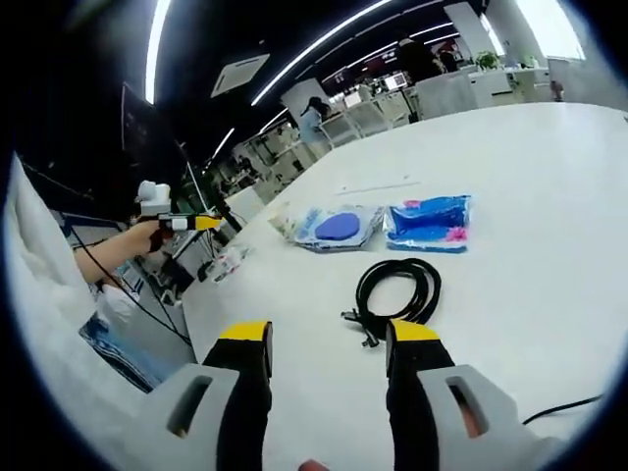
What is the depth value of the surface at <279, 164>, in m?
roughly 5.029 m
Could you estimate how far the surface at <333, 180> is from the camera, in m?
roughly 0.735 m
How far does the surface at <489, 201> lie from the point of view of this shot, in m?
roughly 0.251 m
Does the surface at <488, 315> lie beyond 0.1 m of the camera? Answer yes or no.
yes
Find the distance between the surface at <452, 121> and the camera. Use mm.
roughly 612 mm
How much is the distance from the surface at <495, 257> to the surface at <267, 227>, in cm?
roughly 67.2 cm
